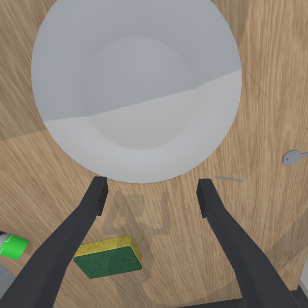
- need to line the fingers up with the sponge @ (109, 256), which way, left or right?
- left
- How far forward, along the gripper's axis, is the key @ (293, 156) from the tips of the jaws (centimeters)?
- approximately 12.7 centimeters
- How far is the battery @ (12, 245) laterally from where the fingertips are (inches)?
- left 9.4 inches
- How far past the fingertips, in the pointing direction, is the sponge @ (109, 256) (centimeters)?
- approximately 8.3 centimeters
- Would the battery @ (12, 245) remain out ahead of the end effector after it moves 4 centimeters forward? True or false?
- true
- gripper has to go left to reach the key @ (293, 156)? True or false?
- false
